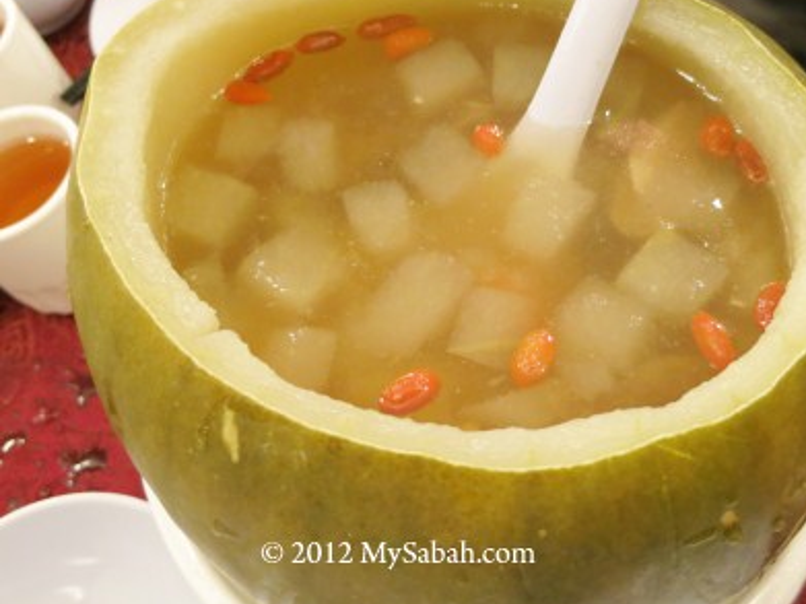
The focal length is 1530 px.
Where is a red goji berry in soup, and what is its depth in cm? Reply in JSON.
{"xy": [409, 392], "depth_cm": 41.0}
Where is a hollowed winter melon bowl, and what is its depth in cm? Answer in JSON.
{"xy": [442, 481], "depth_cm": 37.6}
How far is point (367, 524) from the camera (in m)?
0.38
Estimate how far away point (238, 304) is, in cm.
42.9
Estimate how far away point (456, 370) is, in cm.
41.8
